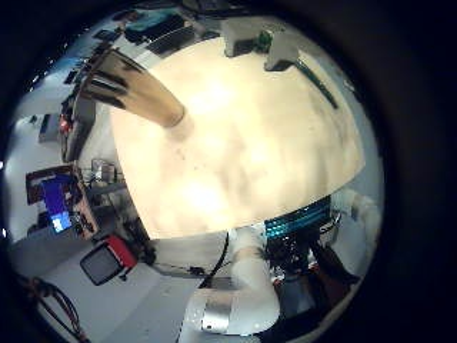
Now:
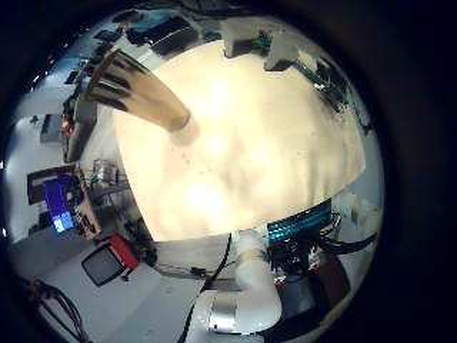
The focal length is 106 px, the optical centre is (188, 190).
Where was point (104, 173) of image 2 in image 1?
[103, 172]
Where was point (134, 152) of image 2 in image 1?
[131, 149]
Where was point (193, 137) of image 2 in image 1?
[188, 134]
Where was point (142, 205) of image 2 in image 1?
[137, 203]
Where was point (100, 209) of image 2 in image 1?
[99, 208]
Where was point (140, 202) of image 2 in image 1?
[136, 200]
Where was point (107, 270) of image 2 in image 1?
[106, 270]
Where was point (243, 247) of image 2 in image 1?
[240, 245]
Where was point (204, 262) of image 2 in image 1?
[204, 261]
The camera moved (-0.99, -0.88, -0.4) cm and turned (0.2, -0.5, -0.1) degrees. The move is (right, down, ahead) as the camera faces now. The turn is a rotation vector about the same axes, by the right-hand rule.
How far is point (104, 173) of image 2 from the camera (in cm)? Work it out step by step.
In image 1: (103, 172)
Lens distortion: too large to triangulate
Depth by eye ≈ 141.6 cm
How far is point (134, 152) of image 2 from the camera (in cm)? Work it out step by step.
In image 1: (131, 149)
Lens distortion: too large to triangulate
Depth by eye ≈ 41.5 cm
